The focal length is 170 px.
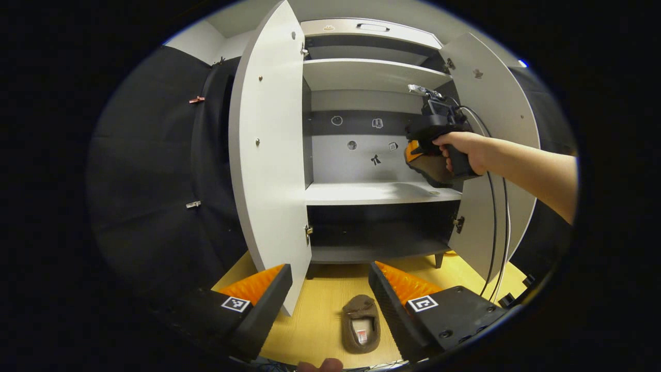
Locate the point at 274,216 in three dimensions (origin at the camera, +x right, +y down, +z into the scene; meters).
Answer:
(-0.080, 0.046, 0.224)

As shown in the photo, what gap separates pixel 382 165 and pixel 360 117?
244 millimetres

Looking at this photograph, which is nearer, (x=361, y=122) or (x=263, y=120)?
(x=263, y=120)

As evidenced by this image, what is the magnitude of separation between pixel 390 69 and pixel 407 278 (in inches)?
23.41

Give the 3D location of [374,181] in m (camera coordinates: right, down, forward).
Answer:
(0.184, -0.029, 0.664)

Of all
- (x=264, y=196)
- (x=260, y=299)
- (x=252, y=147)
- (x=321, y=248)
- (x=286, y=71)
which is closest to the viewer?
(x=260, y=299)

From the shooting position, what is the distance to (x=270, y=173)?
0.701 ft

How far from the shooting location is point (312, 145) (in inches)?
25.20

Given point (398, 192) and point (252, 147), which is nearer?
point (252, 147)

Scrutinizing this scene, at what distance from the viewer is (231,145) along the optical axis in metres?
0.139

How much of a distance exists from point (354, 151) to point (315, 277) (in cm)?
55.8

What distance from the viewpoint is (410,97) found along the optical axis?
57.3 centimetres

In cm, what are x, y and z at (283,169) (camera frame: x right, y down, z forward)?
(-7.7, -3.4, 26.0)

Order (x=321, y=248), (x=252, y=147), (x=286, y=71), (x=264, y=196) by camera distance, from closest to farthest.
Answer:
1. (x=252, y=147)
2. (x=264, y=196)
3. (x=286, y=71)
4. (x=321, y=248)

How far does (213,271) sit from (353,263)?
982mm

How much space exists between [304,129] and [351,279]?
577mm

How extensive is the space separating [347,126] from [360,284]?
26.03 inches

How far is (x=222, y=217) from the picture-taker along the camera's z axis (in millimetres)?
846

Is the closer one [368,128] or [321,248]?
[321,248]

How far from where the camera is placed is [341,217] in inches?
26.54

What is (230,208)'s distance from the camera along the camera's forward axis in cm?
86.7

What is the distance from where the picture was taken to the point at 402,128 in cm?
61.0

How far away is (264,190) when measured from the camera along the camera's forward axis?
0.197 m
